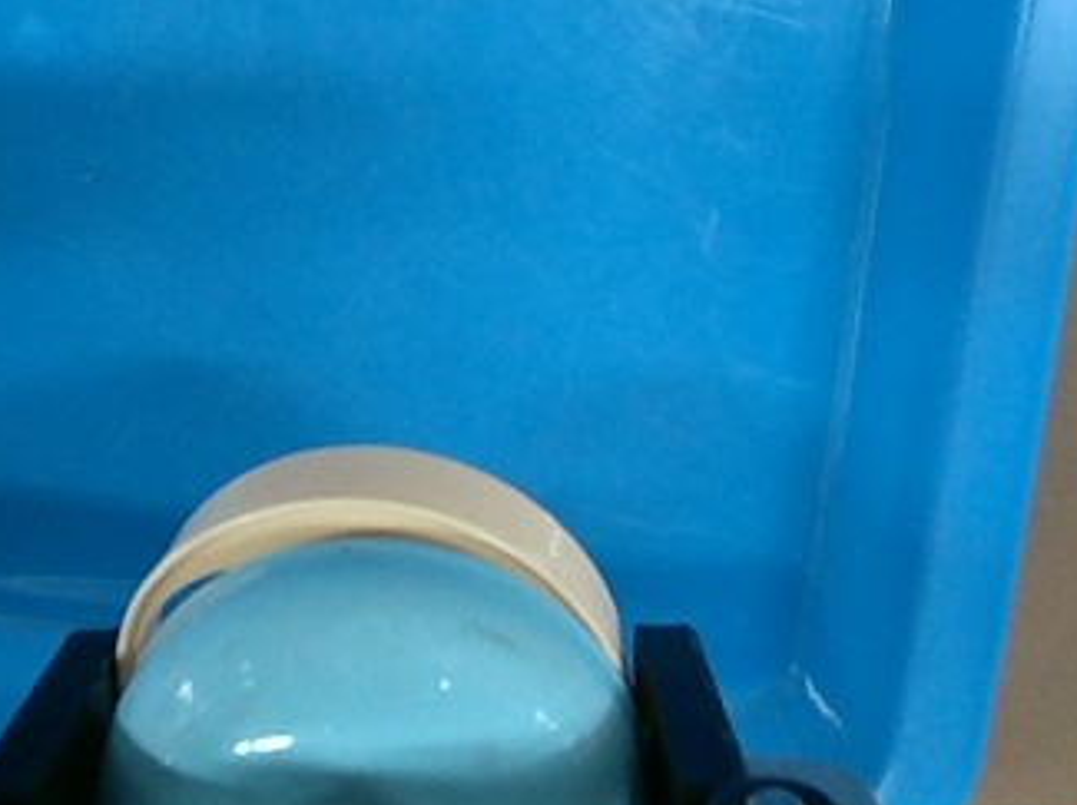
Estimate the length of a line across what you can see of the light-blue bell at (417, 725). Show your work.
Actual size ≈ 5.2 cm
Endpoints: (114, 725), (634, 725)
Size in pixels = 634 - 114 = 520 px
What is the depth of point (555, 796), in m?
0.120
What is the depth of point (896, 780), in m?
0.201
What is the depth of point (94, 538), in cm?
23.5
